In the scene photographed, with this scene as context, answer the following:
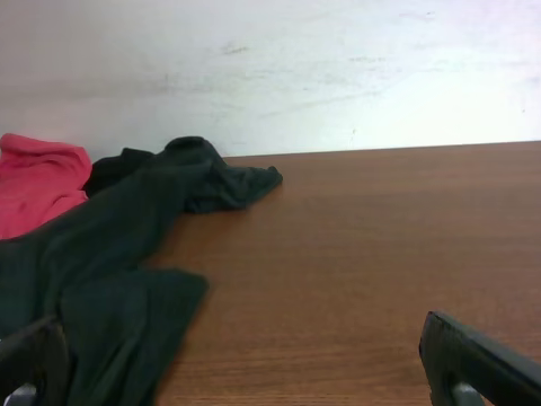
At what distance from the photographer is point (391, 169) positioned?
0.55 meters

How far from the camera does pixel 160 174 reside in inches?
16.28

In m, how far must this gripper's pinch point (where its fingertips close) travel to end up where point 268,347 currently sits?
0.21

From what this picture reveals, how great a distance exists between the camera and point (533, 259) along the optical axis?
14.54 inches

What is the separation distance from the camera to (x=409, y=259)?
0.37 metres

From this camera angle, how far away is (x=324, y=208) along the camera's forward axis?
46.5 centimetres

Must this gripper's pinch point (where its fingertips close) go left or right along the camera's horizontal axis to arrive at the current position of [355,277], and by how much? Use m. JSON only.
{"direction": "right", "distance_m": 0.088}

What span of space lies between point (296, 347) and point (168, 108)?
0.44 m

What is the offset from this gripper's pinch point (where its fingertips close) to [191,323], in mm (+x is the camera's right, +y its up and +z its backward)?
(-61, -69, -215)

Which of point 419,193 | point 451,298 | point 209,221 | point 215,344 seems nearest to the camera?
point 215,344

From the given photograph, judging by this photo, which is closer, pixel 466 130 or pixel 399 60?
pixel 399 60

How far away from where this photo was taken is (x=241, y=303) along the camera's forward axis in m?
0.33

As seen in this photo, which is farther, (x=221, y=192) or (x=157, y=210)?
(x=221, y=192)

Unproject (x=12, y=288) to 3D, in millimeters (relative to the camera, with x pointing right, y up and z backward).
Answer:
(-203, -67, -274)

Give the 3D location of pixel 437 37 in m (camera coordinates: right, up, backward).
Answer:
(0.239, 0.237, -0.539)

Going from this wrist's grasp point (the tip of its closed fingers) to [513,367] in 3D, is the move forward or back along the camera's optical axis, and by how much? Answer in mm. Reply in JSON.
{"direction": "back", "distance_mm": 27}

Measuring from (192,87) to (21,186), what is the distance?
0.29 metres

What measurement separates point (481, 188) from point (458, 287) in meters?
0.21

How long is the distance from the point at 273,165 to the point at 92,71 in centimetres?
31.5

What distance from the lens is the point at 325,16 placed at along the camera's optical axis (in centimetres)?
51.9

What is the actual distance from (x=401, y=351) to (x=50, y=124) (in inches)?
23.97

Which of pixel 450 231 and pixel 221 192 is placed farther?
pixel 221 192

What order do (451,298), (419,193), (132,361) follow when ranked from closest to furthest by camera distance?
(132,361) → (451,298) → (419,193)

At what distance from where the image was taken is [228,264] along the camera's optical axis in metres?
0.38

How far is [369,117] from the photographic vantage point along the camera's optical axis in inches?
23.52

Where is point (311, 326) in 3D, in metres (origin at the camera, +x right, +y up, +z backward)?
(0.034, -0.102, -0.306)

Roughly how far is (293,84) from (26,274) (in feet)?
1.44
